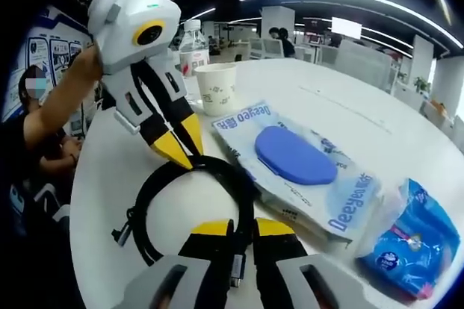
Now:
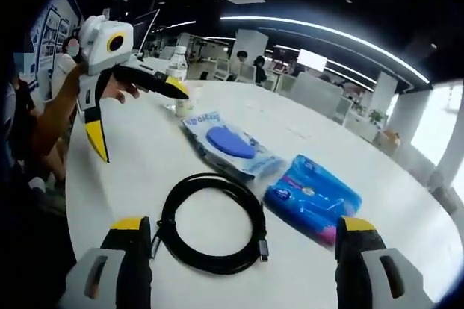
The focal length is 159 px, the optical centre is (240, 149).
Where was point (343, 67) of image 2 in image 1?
[378, 33]
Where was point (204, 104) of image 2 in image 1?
[243, 91]
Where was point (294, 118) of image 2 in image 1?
[355, 96]
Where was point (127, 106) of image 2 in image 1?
hidden
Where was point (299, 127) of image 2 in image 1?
[366, 109]
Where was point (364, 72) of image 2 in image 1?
[399, 37]
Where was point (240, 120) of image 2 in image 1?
[298, 108]
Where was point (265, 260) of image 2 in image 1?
out of view
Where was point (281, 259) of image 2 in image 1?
out of view
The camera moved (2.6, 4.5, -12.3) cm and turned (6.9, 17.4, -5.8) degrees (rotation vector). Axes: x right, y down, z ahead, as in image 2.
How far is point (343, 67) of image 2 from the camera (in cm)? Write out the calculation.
Match in image 1: (378, 33)
Lens distortion: too large to triangulate
Estimated depth ≈ 354.1 cm
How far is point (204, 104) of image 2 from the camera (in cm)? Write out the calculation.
Match in image 1: (243, 91)
Lens distortion: small
Without the rotation = (243, 91) rotated by (-6.9, -17.4, 5.8) degrees = (199, 108)
Disparity in x = 199 - 204 = -5 px, too small to triangulate
Estimated depth ≈ 49.8 cm
